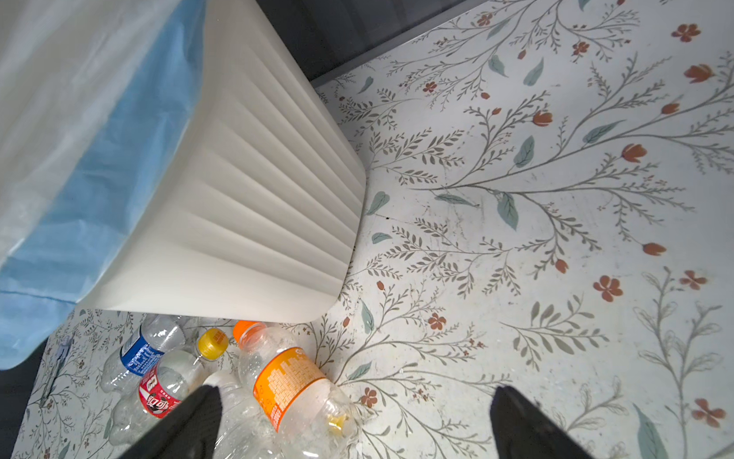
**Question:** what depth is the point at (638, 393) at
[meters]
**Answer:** 0.200 meters

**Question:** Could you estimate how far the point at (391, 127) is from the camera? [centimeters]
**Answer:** 35.8 centimeters

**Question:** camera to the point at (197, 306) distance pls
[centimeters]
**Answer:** 17.9 centimeters

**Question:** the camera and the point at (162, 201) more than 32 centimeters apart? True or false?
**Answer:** false

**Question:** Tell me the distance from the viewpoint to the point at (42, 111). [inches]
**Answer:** 3.6 inches

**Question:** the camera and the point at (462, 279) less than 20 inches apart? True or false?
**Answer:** true

